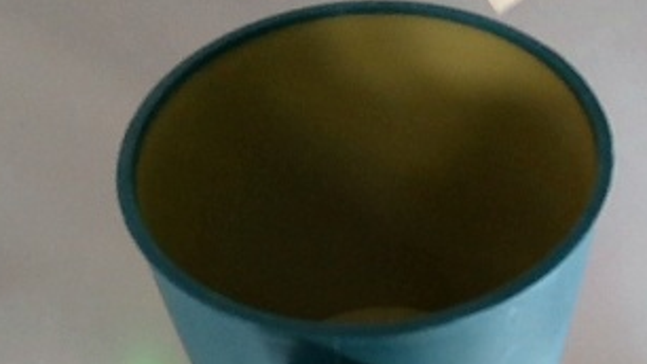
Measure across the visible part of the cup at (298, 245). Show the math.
Actual size ≈ 7.9 cm
Edge pixels: (119, 200), (570, 313)
Size in the image = √((570 - 119)² + (313 - 200)²) = 465 px
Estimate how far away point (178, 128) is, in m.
0.158
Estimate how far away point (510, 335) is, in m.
0.130
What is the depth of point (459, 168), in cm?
18.9
